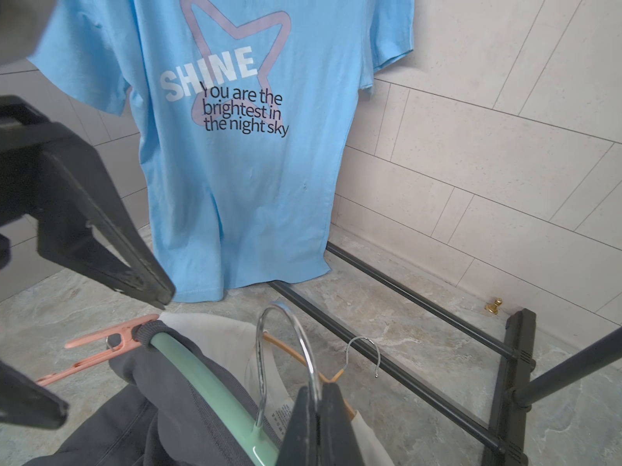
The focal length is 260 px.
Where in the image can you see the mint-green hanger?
(207,386)

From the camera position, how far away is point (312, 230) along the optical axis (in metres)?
0.572

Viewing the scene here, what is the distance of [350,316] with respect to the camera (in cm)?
50.9

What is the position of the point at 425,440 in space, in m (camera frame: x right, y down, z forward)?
(0.169, 0.285, 0.364)

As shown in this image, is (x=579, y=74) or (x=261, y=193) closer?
(x=579, y=74)

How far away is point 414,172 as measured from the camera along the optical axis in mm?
518

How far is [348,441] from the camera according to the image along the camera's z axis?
0.063 metres

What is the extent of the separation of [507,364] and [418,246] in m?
0.262

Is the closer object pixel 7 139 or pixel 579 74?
pixel 7 139

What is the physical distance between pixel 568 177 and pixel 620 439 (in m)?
0.389

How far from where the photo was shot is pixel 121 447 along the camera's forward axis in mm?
259

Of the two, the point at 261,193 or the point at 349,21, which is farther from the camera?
the point at 261,193

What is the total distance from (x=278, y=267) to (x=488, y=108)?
0.459 meters

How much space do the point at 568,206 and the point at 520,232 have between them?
7.5 cm

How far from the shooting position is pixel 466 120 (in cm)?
43.0

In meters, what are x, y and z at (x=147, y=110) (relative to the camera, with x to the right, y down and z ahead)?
(-0.213, -0.148, 0.357)

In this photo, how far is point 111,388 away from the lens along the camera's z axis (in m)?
0.396

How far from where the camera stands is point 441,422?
381mm
